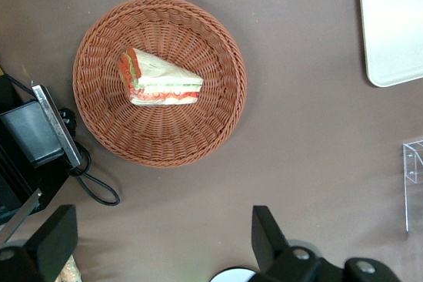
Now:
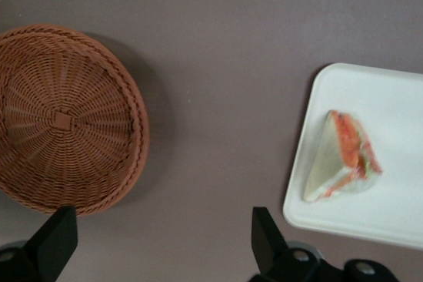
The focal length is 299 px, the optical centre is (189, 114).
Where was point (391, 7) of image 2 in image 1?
out of view
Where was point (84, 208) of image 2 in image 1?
[209, 146]
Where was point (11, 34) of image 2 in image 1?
[99, 24]
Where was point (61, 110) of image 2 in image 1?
hidden
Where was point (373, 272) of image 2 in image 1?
on the gripper
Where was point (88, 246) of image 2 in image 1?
[215, 185]
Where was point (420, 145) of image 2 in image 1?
out of view
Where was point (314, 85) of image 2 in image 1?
out of view
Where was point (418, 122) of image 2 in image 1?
out of view
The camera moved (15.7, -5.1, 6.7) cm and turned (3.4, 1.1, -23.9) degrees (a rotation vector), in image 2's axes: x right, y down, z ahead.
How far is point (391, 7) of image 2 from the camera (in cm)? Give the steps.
In image 1: out of view, so can't triangulate
Depth by eye ~ 40.0 cm
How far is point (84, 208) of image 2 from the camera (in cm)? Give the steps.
In image 1: (209, 146)
Lens distortion: small
Corrected for the turn = (209, 146) rotated by (-3.4, -1.1, 23.9) degrees = (185, 168)
Shift in x = 185 - 84 = 101 px
Pixels from centre = 185 - 189 = -4 px
Depth = (focal length * move right - pixels from centre * move ahead) / shift = (299 * 15.7 - (-4) * 6.7) / 101 = (4694.3 - (-26.8)) / 101 = 4721.1 / 101 = 46.7 cm
